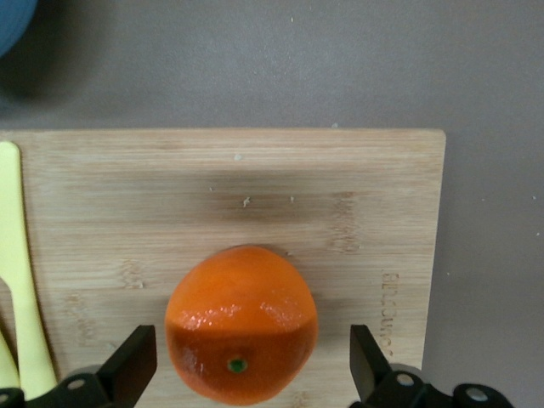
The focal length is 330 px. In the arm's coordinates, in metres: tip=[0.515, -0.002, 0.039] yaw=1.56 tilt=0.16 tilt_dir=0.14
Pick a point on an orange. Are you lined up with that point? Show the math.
Orange: at (240, 322)
Where the gripper would land: (254, 332)
Error right in the picture: about -0.003 m
Error up in the picture: about 0.020 m
Picture right, in the arm's axes = (cos(yaw), sin(yaw)) = (cos(1.56), sin(1.56)) = (0.011, 1.000)
Picture up, in the arm's axes = (-sin(yaw), cos(yaw)) = (-1.000, 0.011)
Move = error right * picture right + error up * picture up = -0.003 * (0.011, 1.000) + 0.020 * (-1.000, 0.011) = (-0.020, -0.003) m
Goal = tip + move = (0.515, -0.002) + (-0.020, -0.003) = (0.495, -0.005) m
Length of the move = sqrt((-0.020)^2 + (-0.003)^2) = 0.02022 m
Lined up (within 0.02 m)? 0.02022 >= 0.02, so no
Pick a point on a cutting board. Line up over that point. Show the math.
Cutting board: at (129, 207)
Where the gripper would land: (254, 332)
Error right in the picture: about -0.068 m
Error up in the picture: about 0.057 m
Picture right, in the arm's axes = (cos(yaw), sin(yaw)) = (cos(1.56), sin(1.56)) = (0.011, 1.000)
Picture up, in the arm's axes = (-sin(yaw), cos(yaw)) = (-1.000, 0.011)
Move = error right * picture right + error up * picture up = -0.068 * (0.011, 1.000) + 0.057 * (-1.000, 0.011) = (-0.058, -0.067) m
Goal = tip + move = (0.515, -0.002) + (-0.058, -0.067) = (0.457, -0.069) m
Length of the move = sqrt((-0.058)^2 + (-0.067)^2) = 0.089 m
Lined up before the move (within 0.02 m)? 0.089 >= 0.02, so no
